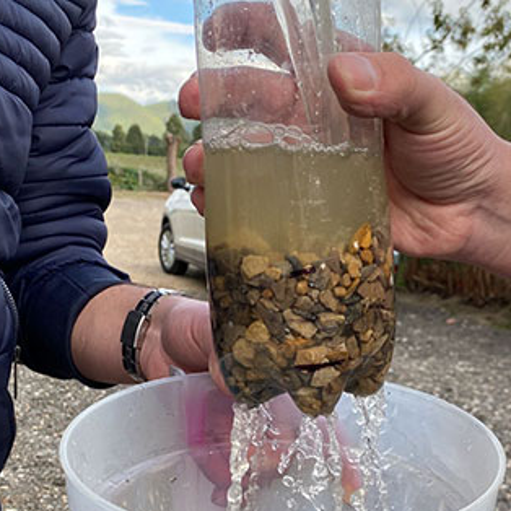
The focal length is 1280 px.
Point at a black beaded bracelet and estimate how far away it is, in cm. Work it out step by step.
Pixel: (137, 332)
Endpoints: (127, 373), (148, 292)
Apparent size = √((148 − 127)² + (373 − 292)²) = 84 px
Actual size ≈ 6.1 cm
Depth = focal length × actual size / apparent size = 1280 × 6.1 / 84 = 93.0 cm
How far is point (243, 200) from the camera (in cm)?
66.2
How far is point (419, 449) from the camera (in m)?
0.784
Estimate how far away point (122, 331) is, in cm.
92.7
